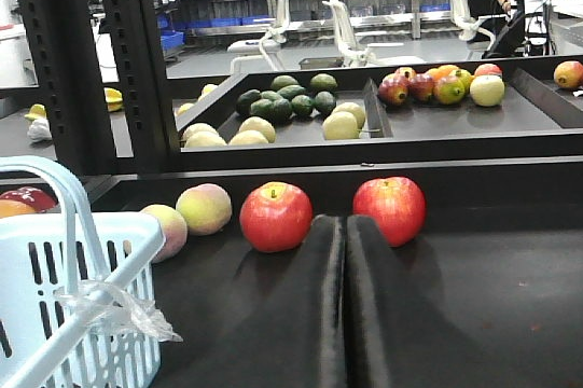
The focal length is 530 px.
[request] fingers to the basket near 56,355 how far
(in metres) Roughly is fine.
[reply] That's about 0.31 m.
